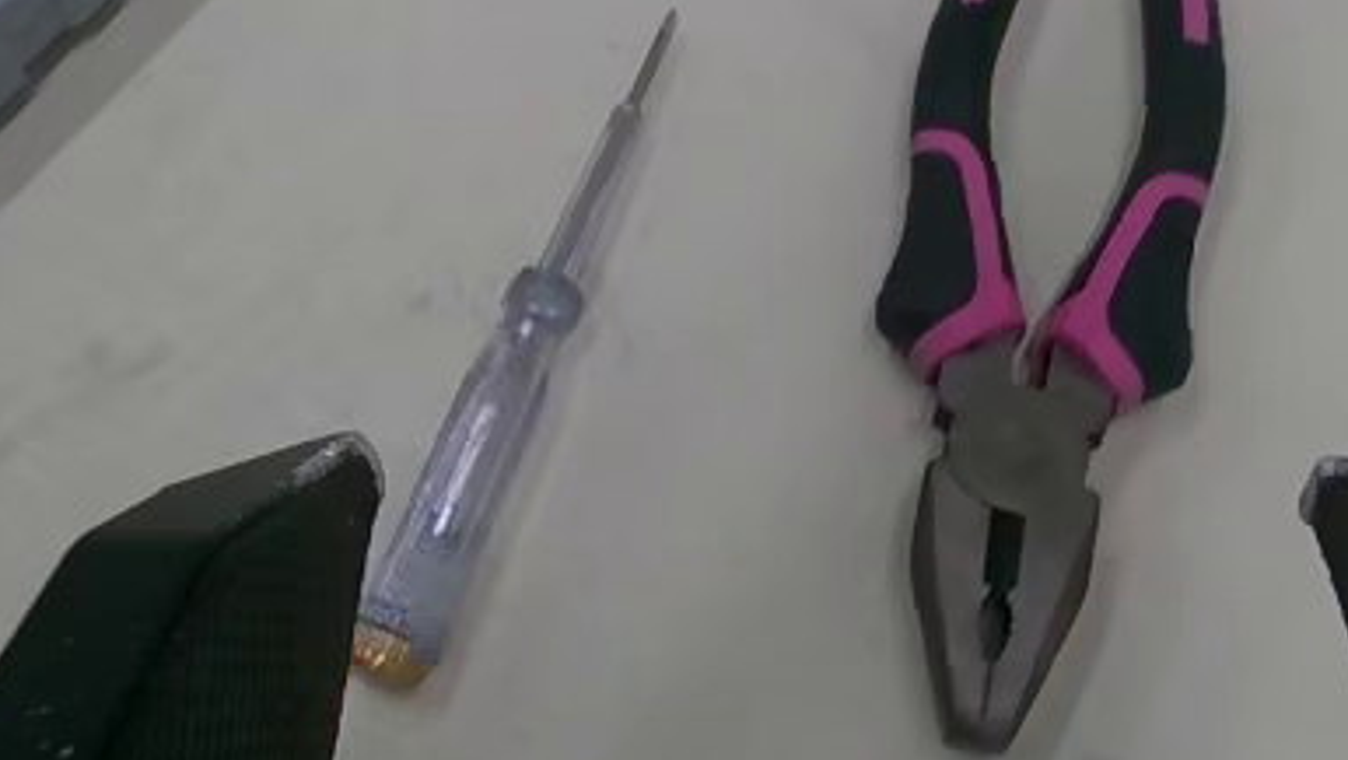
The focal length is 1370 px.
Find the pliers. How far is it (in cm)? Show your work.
Location: (1031, 401)
Edge pixels: (876, 307), (1190, 358)
Size in the image = sqrt((1190 - 876)**2 + (358 - 307)**2) = 318 px
Actual size ~ 4.9 cm
Depth = focal length * actual size / size in the image = 1370 * 4.9 / 318 = 21.1 cm
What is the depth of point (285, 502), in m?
0.084
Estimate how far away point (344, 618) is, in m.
0.095
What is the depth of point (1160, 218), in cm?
21.9
